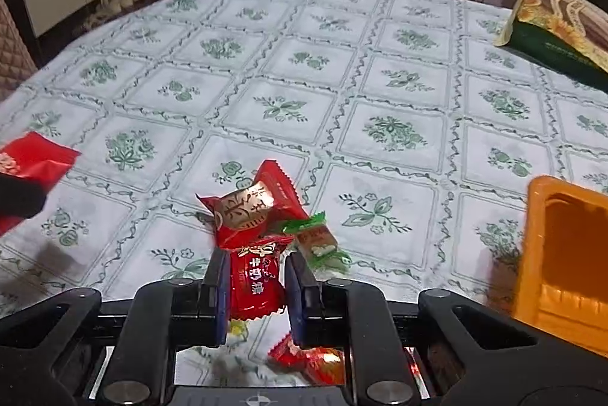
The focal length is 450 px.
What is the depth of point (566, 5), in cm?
45.0
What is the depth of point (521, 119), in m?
0.365
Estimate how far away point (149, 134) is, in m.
0.370
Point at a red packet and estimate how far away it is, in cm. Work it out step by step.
Pixel: (243, 215)
Edges: (214, 224), (292, 185)
Span in the image = sqrt((292 - 214)^2 + (224 - 185)^2) = 87 px
Physical span: about 5.6 cm
Distance from the camera = focal length * physical span / span in the image = 450 * 5.6 / 87 = 29.0 cm
